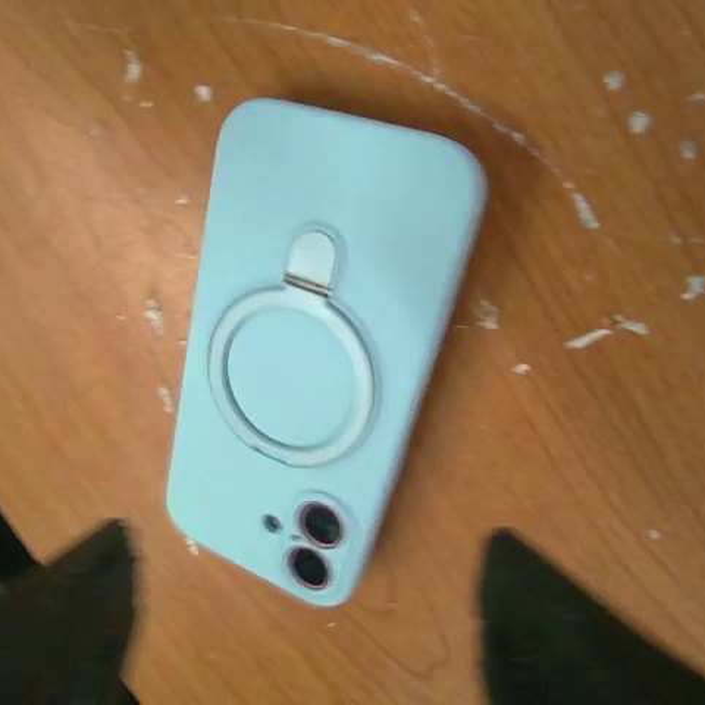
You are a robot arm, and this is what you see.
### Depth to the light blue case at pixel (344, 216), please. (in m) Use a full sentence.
Looking through the camera, the light blue case at pixel (344, 216) is about 0.157 m away.

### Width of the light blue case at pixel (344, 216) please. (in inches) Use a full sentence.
To fit around the light blue case at pixel (344, 216), the fingers should spread 2.9 in.

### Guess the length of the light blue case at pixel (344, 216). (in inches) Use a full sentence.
The estimate for the length of the light blue case at pixel (344, 216) is 5.8 in.

